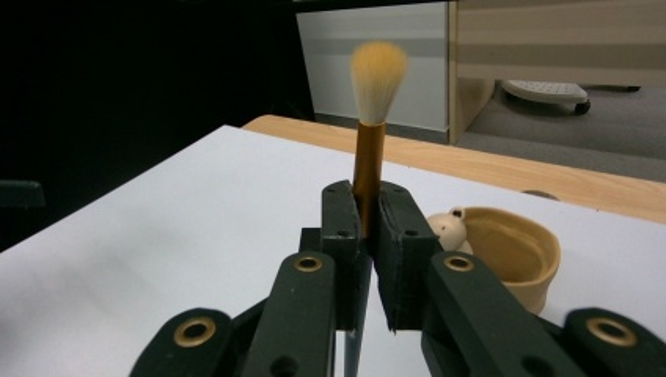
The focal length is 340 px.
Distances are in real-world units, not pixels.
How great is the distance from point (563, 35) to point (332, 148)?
1.06 metres

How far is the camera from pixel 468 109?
164.6 centimetres

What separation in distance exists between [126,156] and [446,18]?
1236mm

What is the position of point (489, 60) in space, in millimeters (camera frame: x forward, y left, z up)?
(1308, -605, 492)

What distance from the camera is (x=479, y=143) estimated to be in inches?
61.96

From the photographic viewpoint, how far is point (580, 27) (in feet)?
3.61

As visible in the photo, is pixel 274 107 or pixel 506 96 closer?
pixel 274 107

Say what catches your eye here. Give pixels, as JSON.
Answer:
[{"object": "brush", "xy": [376, 118]}]

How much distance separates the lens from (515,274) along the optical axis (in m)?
0.25

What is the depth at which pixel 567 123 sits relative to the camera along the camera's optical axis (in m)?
1.56

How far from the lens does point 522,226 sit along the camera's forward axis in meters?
0.24

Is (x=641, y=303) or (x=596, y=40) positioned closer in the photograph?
(x=641, y=303)

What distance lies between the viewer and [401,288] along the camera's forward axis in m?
0.08

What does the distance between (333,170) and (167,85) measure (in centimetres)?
90.7

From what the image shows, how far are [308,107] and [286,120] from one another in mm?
919

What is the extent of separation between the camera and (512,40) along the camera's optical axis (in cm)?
122.5

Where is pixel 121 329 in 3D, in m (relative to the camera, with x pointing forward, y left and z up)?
(0.318, 0.197, -0.132)

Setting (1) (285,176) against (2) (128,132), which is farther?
(2) (128,132)
